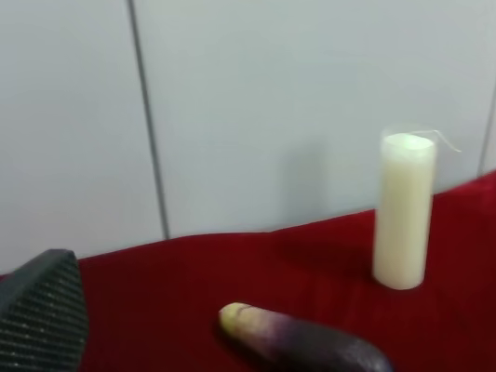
the eggplant at (296, 344) distance along gripper axis: 242 mm.
end effector tip to the candle at (408, 153) distance: 364 mm.
side offset from the fingertips to the eggplant at (296, 344): 4 mm left.
Image up/down needed from the gripper axis for the eggplant at (296, 344): Down.
